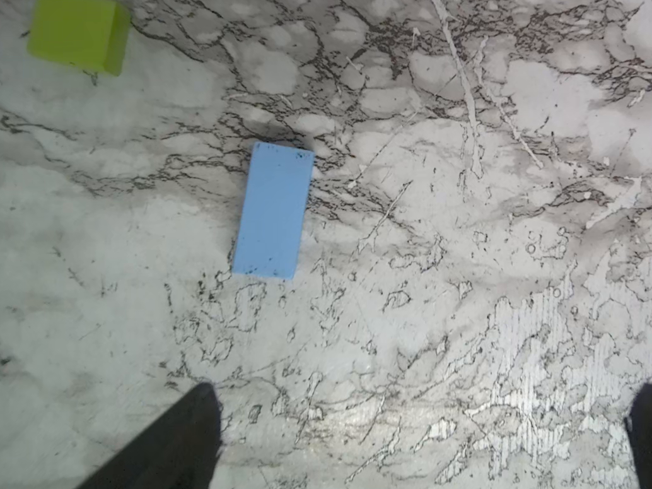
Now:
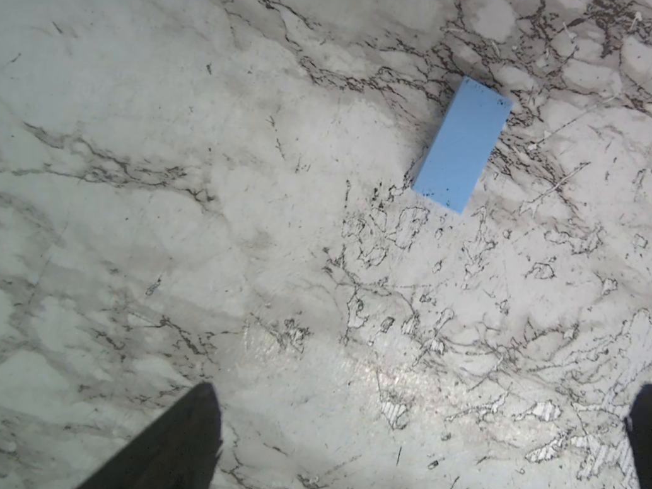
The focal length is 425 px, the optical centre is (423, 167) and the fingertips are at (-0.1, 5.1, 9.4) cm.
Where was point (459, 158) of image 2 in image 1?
[272, 224]
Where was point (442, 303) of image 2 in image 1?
[307, 369]
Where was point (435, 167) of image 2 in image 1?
[249, 241]
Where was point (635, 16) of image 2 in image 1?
[413, 32]
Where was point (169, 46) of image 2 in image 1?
out of view
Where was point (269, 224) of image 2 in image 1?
[87, 363]
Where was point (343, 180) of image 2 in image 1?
[161, 285]
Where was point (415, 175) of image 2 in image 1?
[233, 255]
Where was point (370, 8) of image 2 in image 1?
[137, 99]
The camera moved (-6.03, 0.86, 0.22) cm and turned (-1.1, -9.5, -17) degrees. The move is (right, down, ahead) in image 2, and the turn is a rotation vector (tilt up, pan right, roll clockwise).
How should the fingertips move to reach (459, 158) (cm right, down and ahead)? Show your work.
In image 1: (272, 224)
Lens distortion: small
Without the rotation = (272, 224) rotated by (1.1, 9.5, 17) degrees = (339, 179)
Parallax in x = 339 - 459 = -120 px
Pixels from centre = 339 - 423 = -84 px
Depth = (focal length * move right - pixels from centre * move ahead) / parallax = (425 * (-6.03) - (-84) * 0.22) / (-120) = (-2562.75 - (-18.48)) / (-120) = -2544.27 / (-120) = 21.2 cm
Right of the camera = (x - centre x) * depth / focal length = (459 - 423) * 21.2 / 425 = 1.8 cm
Down from the camera = (y - centre y) * depth / focal length = (158 - 167) * 21.2 / 425 = -0.4 cm
Offset = (right, down, depth) - fingertips = (1.8, -0.4, 21.2) - (-0.1, 5.1, 9.4) = (1.9, -5.5, 11.8) cm
Would closing now pinch that exact spot? no
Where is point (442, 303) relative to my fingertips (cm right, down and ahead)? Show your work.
In image 1: (307, 369)
Lens distortion: small
Without the rotation = (307, 369) rotated by (1.1, 9.5, 17) degrees = (330, 321)
Parallax in x = 330 - 442 = -112 px
Pixels from centre = 330 - 423 = -93 px
Depth = (focal length * move right - pixels from centre * move ahead) / parallax = (425 * (-6.03) - (-93) * 0.22) / (-112) = (-2562.75 - (-20.46)) / (-112) = -2542.29 / (-112) = 22.7 cm
Right of the camera: about 1.0 cm
Down from the camera: about 6.8 cm
Offset = (right, down, depth) - fingertips = (1.0, 6.8, 22.7) - (-0.1, 5.1, 9.4) = (1.1, 1.7, 13.3) cm
Would closing now pinch that exact spot? no
